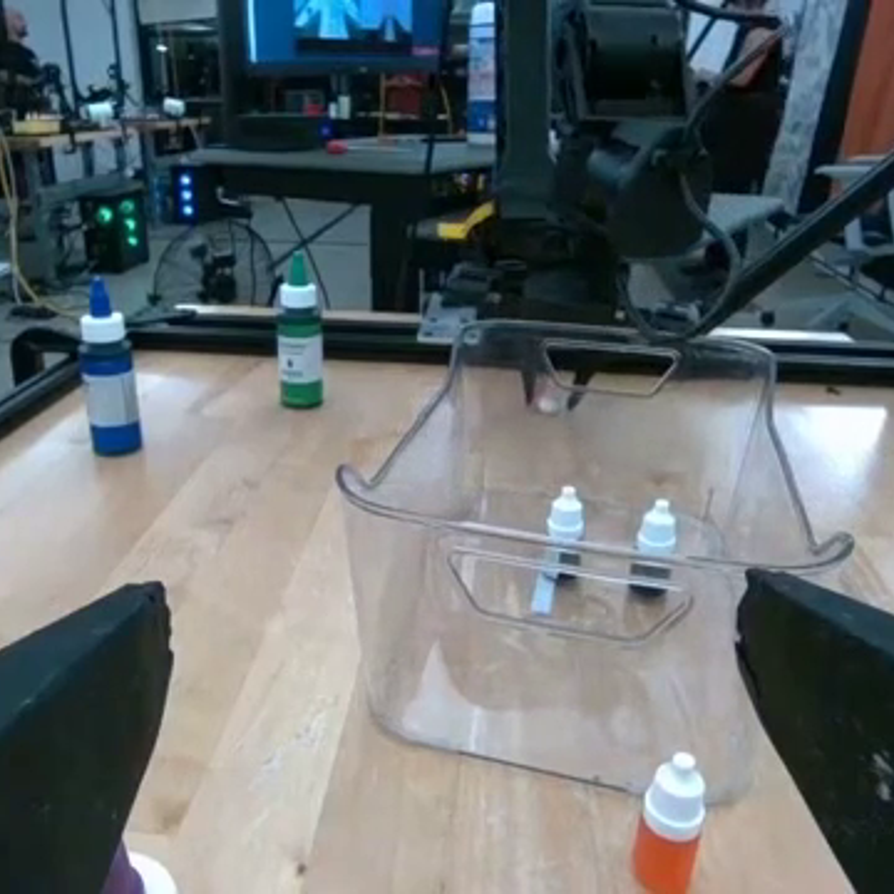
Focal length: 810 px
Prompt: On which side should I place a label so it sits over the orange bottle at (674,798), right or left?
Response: Right

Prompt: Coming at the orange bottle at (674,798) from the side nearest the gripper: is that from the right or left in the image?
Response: Left

